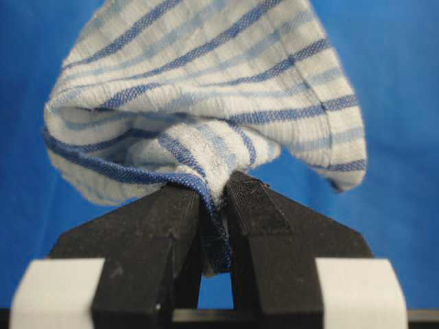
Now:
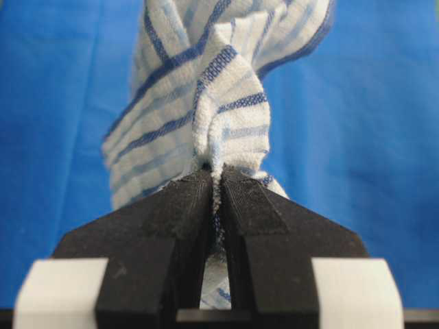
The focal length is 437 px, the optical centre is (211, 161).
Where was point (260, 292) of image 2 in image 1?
on the gripper
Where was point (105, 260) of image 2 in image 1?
on the gripper
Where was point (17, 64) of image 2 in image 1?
[18, 27]
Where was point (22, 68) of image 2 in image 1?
[24, 32]
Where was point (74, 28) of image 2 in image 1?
out of view
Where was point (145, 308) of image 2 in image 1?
on the gripper
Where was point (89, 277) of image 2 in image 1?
on the gripper
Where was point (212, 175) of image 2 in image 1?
moved
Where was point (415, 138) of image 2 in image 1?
out of view
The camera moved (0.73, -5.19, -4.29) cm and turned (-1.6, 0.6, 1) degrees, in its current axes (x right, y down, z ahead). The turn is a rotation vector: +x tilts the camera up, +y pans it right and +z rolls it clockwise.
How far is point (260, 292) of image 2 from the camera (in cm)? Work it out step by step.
Match in image 1: it moves with the camera, so can't triangulate
Depth ~ 8.2 cm
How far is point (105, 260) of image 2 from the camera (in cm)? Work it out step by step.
Match in image 1: it moves with the camera, so can't triangulate
Depth ~ 8.3 cm
